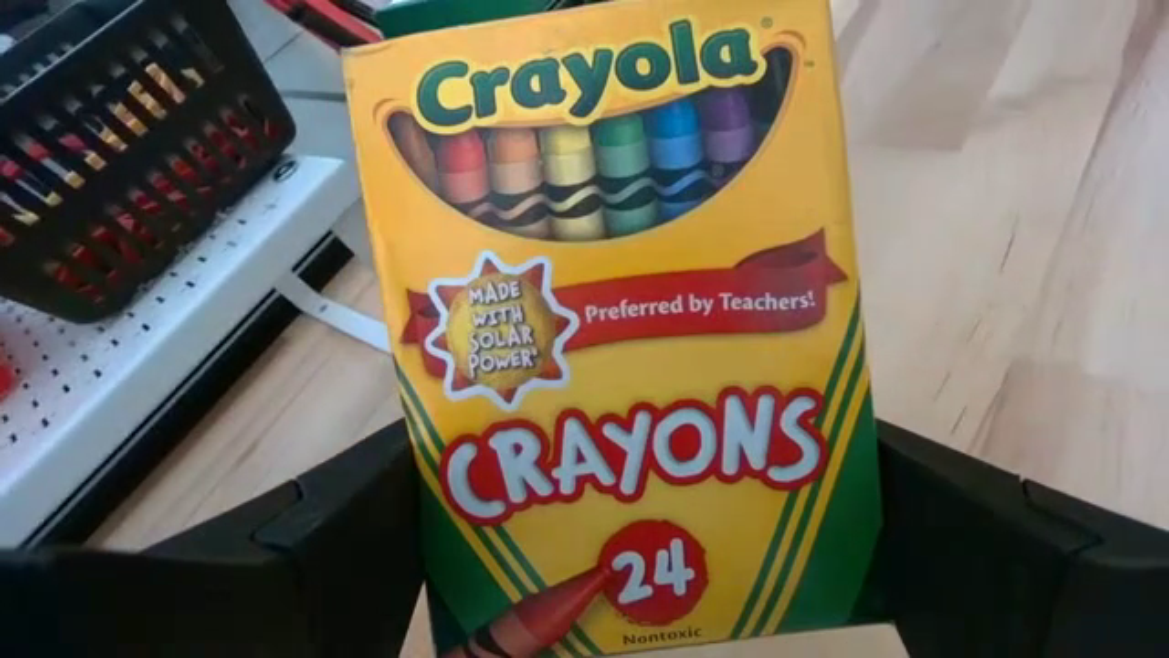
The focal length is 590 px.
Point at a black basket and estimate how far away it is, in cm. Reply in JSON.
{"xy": [148, 128], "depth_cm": 16.1}
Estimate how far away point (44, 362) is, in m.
0.17
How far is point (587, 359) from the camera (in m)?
0.08
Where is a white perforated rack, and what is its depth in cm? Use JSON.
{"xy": [99, 371], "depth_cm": 15.6}
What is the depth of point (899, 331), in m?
0.23
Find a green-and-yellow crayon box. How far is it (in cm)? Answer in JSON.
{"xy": [603, 139], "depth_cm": 7.9}
